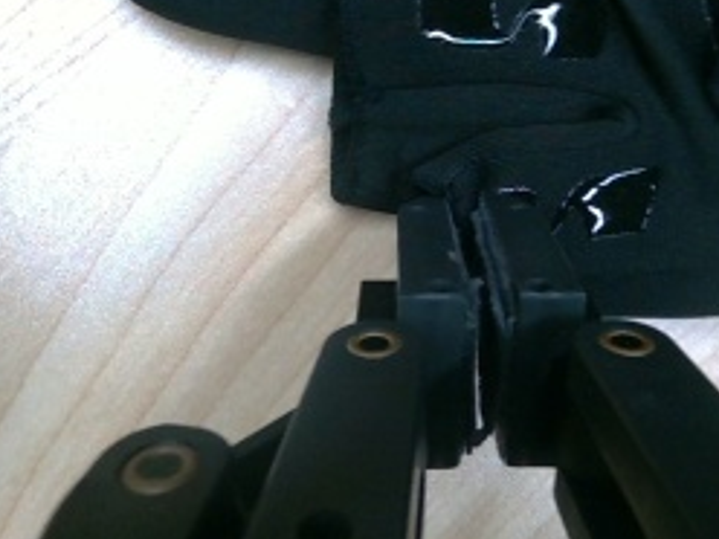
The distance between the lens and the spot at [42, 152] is one hundred twelve millimetres.
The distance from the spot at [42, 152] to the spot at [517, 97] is eighty millimetres.
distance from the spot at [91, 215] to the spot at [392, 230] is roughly fifty-two millimetres
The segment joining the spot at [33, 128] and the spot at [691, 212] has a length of one hundred ten millimetres.
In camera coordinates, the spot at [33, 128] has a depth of one hundred twelve millimetres.
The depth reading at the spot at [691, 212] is ninety-five millimetres.
